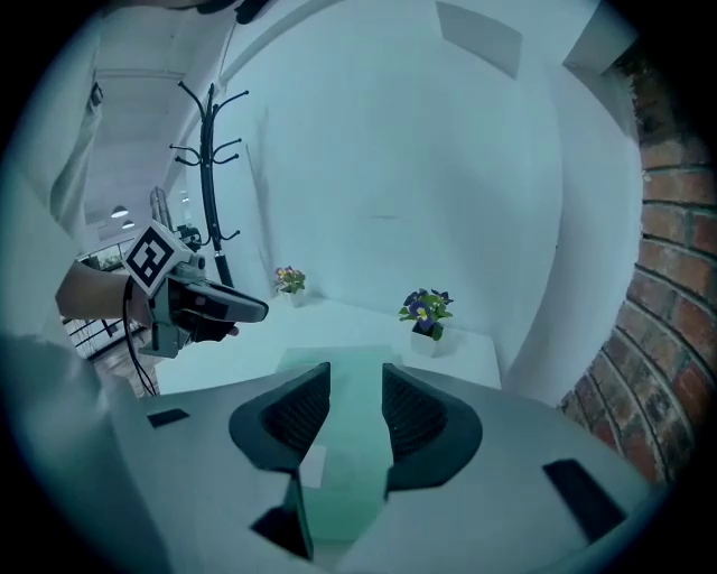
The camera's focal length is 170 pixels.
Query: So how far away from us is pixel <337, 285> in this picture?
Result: 24.6 inches
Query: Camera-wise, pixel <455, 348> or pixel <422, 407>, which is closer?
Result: pixel <422, 407>
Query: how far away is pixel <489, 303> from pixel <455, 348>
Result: 6.2 inches
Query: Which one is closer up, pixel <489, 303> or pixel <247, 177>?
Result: pixel <489, 303>
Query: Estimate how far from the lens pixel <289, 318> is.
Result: 21.6 inches
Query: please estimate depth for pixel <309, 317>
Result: 21.7 inches
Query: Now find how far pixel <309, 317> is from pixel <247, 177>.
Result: 30.4 inches
